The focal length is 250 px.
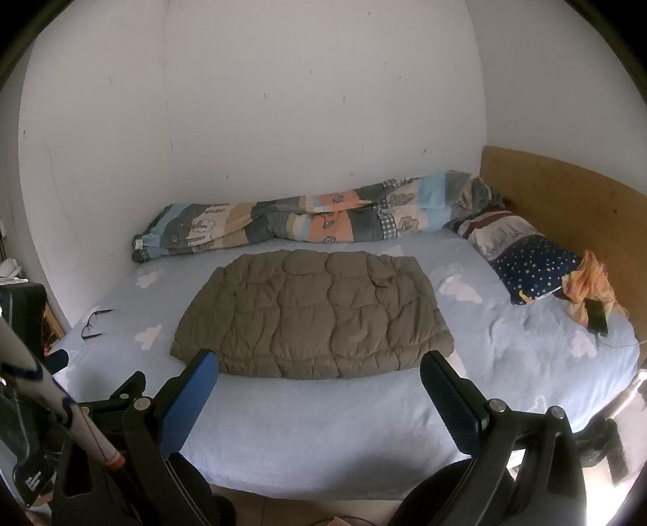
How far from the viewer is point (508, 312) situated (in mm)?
511

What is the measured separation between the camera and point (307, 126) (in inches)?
46.92

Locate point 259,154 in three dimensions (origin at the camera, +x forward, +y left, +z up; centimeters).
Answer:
(127.9, 34.2, 72.9)

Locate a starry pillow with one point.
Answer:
(533, 267)

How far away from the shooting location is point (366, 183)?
4.428ft

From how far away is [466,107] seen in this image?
3.387 ft

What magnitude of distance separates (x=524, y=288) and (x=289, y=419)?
72.0 cm

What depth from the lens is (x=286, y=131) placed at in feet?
3.96

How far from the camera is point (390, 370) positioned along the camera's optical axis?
38.9cm

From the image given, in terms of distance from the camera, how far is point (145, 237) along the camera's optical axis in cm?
96.8

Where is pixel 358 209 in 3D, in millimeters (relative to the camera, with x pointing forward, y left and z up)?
(1029, -171, 303)

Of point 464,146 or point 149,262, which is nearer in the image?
point 149,262

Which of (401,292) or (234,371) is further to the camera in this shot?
(401,292)

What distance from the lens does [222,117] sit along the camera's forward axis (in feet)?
3.79

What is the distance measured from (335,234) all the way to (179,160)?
1.17 m

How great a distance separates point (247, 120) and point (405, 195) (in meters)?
0.98

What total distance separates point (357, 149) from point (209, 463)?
1.47 metres

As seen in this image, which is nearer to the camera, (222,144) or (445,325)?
(445,325)

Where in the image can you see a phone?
(598, 317)
